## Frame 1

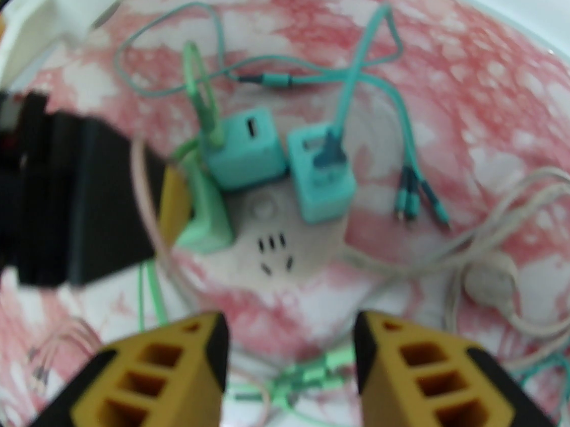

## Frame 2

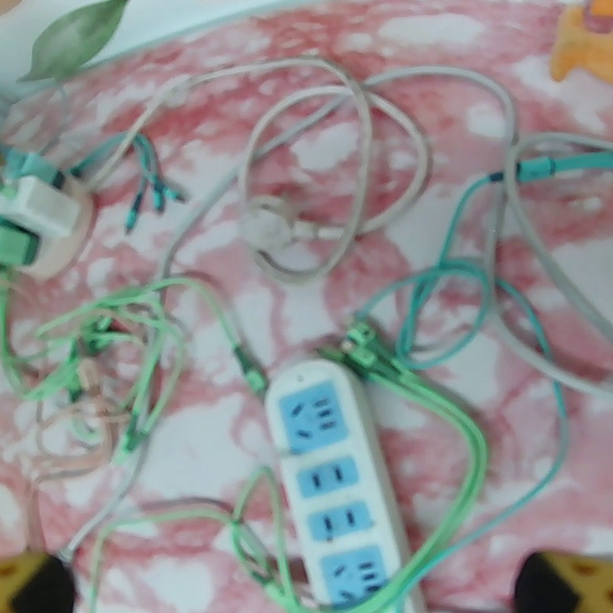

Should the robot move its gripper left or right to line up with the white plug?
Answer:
left
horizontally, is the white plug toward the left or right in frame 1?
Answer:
right
